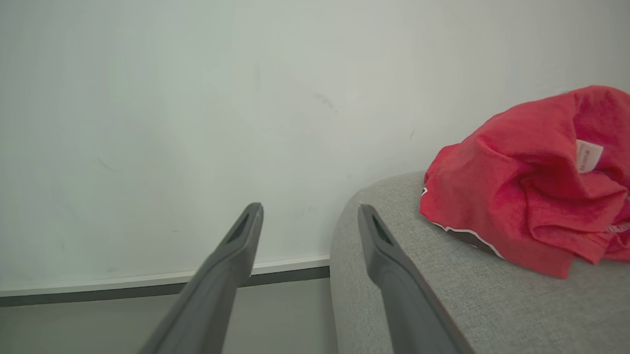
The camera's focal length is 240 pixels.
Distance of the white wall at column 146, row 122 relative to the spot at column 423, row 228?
0.465m
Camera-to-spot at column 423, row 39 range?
0.395m
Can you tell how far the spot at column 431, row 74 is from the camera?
0.418m
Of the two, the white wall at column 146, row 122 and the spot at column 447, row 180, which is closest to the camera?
the spot at column 447, row 180
